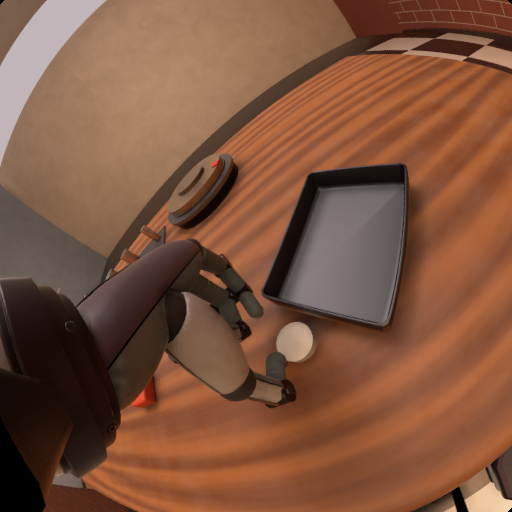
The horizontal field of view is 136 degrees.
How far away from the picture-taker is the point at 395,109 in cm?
24.3

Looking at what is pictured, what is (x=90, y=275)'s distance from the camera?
4.391 meters

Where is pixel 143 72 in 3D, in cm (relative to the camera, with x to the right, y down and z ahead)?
(-230.1, -375.3, 285.7)

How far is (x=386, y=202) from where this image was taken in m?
0.190

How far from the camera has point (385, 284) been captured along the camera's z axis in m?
0.158

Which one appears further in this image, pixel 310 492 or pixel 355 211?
pixel 355 211

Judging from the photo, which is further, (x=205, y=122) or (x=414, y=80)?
(x=205, y=122)

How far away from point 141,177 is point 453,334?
5441 mm

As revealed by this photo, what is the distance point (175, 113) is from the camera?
3.710 meters

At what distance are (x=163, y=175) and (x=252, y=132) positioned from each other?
4799 millimetres

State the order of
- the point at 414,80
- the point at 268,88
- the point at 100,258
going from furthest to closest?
the point at 100,258, the point at 268,88, the point at 414,80

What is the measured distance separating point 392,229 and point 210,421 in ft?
0.910

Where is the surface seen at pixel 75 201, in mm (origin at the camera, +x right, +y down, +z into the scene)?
(-4525, -1366, 3974)

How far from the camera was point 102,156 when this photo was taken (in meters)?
3.661

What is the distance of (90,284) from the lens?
13.907 ft

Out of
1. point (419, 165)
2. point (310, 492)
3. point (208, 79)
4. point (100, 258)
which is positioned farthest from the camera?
point (100, 258)

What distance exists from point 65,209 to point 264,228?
6.243m

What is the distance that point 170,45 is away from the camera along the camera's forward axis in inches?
104.11

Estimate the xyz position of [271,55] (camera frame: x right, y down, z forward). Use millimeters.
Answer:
(346, -4480, 3353)

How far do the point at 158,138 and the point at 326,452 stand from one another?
5189 mm

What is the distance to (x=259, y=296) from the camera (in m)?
0.241

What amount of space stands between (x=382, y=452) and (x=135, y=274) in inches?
7.69

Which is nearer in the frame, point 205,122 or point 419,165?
point 419,165
